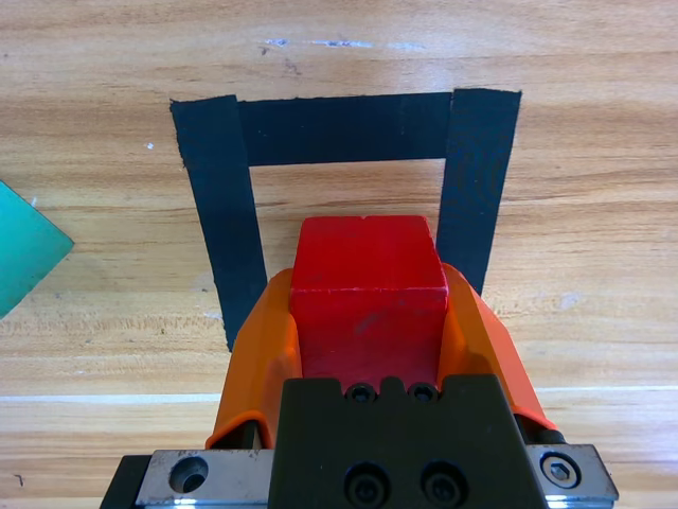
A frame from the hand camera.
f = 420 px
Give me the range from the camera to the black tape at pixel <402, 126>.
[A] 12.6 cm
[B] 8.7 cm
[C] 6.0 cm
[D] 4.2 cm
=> [A]
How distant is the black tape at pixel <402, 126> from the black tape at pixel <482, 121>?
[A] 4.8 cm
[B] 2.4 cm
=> [B]
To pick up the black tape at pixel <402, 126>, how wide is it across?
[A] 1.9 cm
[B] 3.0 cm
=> [A]
